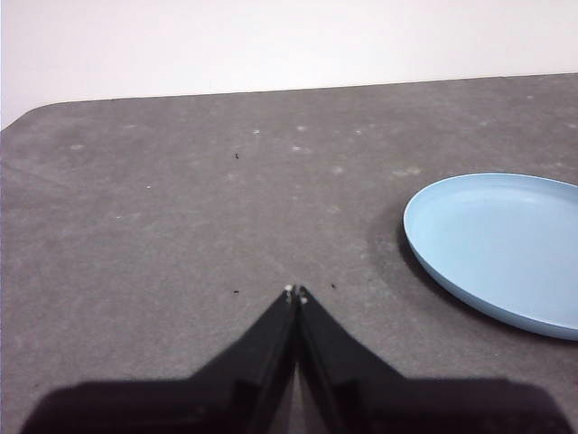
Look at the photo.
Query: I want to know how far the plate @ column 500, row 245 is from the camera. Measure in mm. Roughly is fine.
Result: It's roughly 338 mm from the lens.
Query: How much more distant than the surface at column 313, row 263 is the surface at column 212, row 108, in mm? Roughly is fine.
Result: by 331 mm
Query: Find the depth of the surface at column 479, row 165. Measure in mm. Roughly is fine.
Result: About 472 mm.
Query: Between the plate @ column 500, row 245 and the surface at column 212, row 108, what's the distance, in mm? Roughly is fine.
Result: ~483 mm
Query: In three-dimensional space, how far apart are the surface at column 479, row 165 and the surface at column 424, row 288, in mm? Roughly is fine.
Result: The distance is about 233 mm.
